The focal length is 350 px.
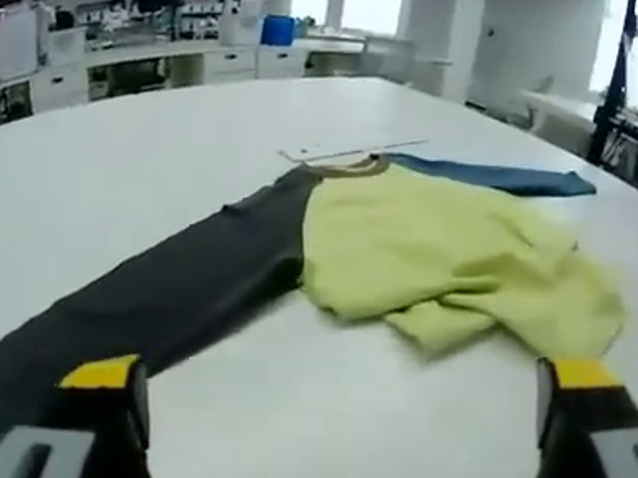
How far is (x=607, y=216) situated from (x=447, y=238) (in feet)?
1.25

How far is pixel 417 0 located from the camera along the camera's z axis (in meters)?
3.77

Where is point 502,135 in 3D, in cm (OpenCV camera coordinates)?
(46.3, -25.8, 77.5)

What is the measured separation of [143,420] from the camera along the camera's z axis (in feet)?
0.29

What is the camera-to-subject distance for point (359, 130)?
646 mm

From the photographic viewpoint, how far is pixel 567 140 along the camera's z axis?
2.00 m

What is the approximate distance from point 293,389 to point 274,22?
2.74 m

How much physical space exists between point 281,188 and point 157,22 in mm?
5795

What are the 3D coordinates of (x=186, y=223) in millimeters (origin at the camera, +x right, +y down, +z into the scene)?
(-136, -15, 343)

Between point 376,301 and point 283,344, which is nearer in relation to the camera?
point 283,344

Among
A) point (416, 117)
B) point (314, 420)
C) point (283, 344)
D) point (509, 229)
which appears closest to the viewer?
point (314, 420)

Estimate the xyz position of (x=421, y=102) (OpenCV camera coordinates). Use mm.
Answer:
(302, -406, 959)

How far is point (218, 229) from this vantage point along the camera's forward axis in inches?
13.23

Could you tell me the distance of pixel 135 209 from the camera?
355mm

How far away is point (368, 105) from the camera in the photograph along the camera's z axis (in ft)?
2.73

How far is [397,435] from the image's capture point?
0.600 feet

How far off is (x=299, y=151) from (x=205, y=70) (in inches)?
76.70

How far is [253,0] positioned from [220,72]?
63.8 centimetres

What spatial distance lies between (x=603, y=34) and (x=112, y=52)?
565.1cm

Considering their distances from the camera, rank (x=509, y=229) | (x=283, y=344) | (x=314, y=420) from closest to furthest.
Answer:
(x=314, y=420)
(x=283, y=344)
(x=509, y=229)

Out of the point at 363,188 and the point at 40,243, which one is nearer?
the point at 40,243

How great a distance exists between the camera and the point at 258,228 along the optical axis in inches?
13.40
